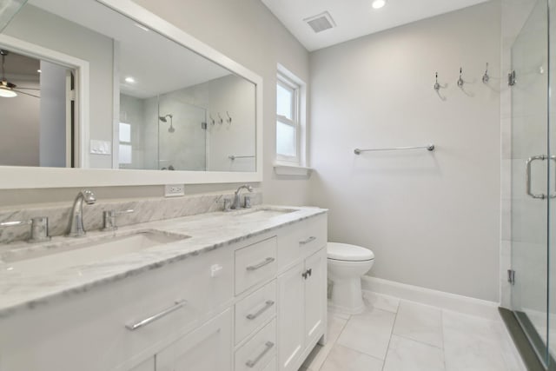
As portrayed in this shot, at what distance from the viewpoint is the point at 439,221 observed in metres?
2.09

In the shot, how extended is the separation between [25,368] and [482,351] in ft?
7.04

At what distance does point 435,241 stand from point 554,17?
1.59 metres

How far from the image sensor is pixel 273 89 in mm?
2078

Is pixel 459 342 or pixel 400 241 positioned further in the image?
pixel 400 241

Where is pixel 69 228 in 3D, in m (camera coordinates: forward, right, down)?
(0.91, -0.75, 0.15)

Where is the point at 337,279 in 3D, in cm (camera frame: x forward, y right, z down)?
(205, 48, 76)

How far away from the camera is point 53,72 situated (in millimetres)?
903

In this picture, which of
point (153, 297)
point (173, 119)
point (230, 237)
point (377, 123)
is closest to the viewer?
point (153, 297)

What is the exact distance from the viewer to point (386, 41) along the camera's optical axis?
7.47ft

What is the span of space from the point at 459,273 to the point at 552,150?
1.07 meters

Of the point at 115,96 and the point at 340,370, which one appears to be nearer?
the point at 115,96

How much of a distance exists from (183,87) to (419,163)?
190 centimetres

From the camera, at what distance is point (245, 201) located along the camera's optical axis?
1733mm

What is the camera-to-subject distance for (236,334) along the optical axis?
0.89 metres

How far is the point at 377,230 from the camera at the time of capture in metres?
2.33

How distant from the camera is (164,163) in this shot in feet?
4.20

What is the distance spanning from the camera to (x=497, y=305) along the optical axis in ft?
6.21

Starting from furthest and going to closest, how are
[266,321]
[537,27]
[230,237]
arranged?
[537,27], [266,321], [230,237]

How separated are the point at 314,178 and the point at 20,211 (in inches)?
87.2

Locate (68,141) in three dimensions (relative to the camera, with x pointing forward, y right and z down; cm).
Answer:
(94, -77, -16)

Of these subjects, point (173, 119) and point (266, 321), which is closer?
point (266, 321)

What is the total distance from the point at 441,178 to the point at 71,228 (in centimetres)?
238
